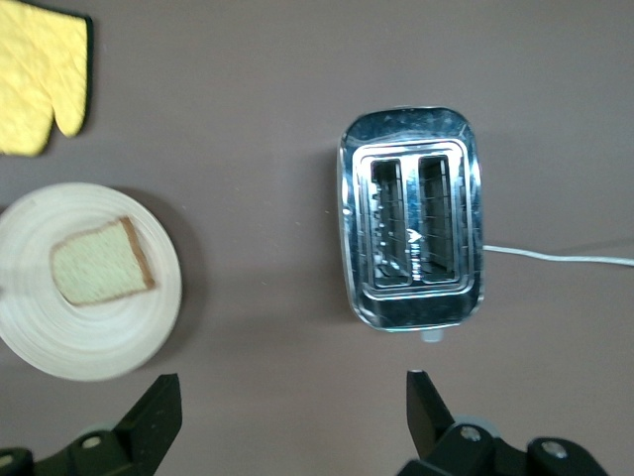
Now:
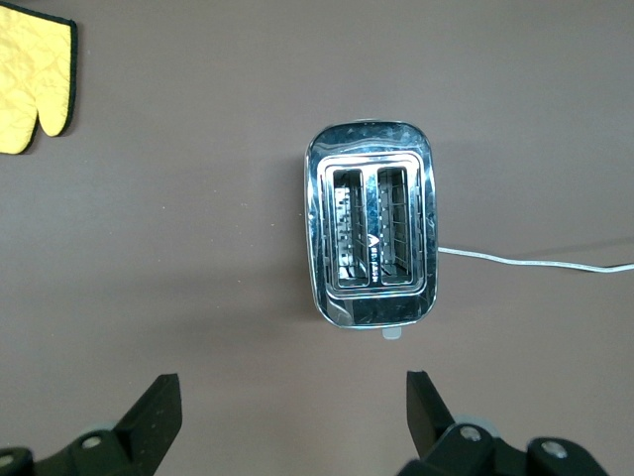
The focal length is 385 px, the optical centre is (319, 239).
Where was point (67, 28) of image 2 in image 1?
[83, 23]
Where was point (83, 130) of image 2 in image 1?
[100, 129]
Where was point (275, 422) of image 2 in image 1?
[303, 432]
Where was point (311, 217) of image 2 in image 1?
[346, 212]
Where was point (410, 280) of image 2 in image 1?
[454, 277]
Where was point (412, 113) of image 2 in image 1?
[445, 103]
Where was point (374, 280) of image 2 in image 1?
[416, 278]
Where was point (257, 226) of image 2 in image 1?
[281, 225]
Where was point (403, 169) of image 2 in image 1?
[444, 158]
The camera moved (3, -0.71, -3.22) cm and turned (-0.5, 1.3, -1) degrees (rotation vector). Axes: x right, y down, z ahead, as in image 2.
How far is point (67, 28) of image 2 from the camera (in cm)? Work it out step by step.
Same point in image 1: (83, 23)
Lens distortion: small
Without the rotation = (83, 23) rotated by (0.5, -1.3, 1) degrees = (74, 11)
Shift in y = 11 - 28 = -17 px
Pixels from centre = 11 - 239 = -228 px
Depth = (focal length * move down - pixels from centre * move ahead) / shift = (385 * (-0.71) - (-228) * (-3.22)) / (-17) = (-273.35 - 734.16) / (-17) = -1007.51 / (-17) = 59.3 cm
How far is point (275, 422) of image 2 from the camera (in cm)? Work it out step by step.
Same point in image 1: (303, 432)
Lens distortion: small
Without the rotation = (303, 432) rotated by (0.5, -1.3, 1) degrees = (291, 428)
Shift in x = 291 - 275 = 16 px
Pixels from centre = 291 - 319 = -28 px
Depth = (focal length * move right - pixels from centre * move ahead) / shift = (385 * 3 - (-28) * (-3.22)) / 16 = (1155 - 90.16) / 16 = 1064.84 / 16 = 66.6 cm
